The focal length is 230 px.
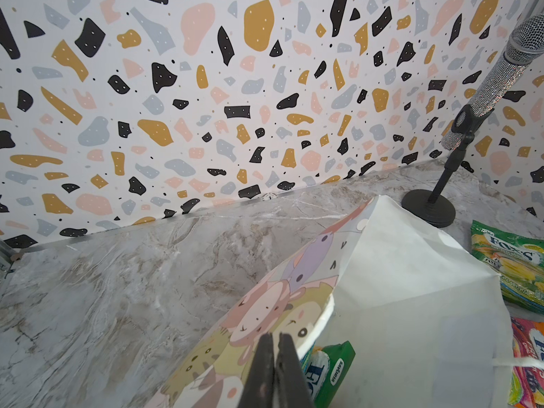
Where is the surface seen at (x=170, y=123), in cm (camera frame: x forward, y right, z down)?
(46.1, -19.4, -14.2)

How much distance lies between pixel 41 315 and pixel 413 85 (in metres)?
0.87

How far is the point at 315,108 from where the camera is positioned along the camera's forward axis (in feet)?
1.74

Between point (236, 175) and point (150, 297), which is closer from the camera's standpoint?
point (150, 297)

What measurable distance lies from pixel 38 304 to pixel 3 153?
0.807 ft

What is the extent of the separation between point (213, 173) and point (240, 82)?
194 mm

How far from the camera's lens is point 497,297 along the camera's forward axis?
0.18 metres

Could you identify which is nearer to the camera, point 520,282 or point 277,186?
point 520,282

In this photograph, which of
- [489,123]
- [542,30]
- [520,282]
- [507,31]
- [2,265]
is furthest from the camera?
[489,123]

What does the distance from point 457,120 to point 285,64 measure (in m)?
0.35

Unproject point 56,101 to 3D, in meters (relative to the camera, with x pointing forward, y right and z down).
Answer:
(0.391, -0.340, -0.151)

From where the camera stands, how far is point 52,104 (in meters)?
0.39

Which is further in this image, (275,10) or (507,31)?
(507,31)

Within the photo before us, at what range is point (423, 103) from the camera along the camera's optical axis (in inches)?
23.80

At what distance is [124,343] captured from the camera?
0.36 metres

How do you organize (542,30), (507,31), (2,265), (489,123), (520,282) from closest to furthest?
(542,30) < (520,282) < (2,265) < (507,31) < (489,123)

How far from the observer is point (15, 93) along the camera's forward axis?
1.217ft

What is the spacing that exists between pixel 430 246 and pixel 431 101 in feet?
1.90

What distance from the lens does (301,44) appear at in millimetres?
448

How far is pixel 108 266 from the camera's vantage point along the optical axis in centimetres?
46.5

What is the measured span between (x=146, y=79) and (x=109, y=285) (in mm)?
348

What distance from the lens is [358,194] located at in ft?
1.97

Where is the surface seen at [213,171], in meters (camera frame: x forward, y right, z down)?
(0.549, -0.135, -0.068)
